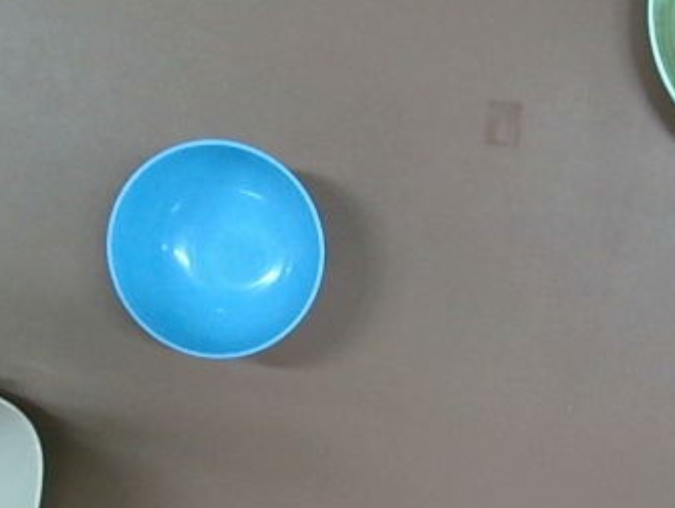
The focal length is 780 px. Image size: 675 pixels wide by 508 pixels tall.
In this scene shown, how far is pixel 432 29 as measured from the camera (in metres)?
0.535

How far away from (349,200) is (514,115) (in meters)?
0.125

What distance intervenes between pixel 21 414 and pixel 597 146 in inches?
17.12

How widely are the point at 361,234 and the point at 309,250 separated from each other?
1.75 inches

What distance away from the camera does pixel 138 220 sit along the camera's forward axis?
0.521 meters

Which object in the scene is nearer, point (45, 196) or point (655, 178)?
point (655, 178)

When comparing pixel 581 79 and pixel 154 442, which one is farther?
pixel 154 442

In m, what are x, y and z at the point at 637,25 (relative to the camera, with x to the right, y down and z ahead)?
(0.200, -0.152, 0.521)

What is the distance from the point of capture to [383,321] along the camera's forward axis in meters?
0.543

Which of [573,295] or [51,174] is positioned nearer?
[573,295]

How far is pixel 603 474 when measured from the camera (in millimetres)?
529

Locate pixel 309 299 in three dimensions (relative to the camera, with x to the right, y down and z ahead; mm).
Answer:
(-17, 29, 493)

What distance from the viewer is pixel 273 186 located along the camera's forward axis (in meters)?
0.530

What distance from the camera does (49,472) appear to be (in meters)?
0.570

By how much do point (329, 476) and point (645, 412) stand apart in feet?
0.755

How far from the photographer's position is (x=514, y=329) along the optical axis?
53.4 cm

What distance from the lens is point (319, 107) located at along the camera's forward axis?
1.784ft

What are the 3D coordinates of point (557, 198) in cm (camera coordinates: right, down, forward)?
(15.0, -3.8, 52.9)

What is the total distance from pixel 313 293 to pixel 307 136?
116mm

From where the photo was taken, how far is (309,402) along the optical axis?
1.803 feet

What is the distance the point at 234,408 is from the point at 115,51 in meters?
0.253
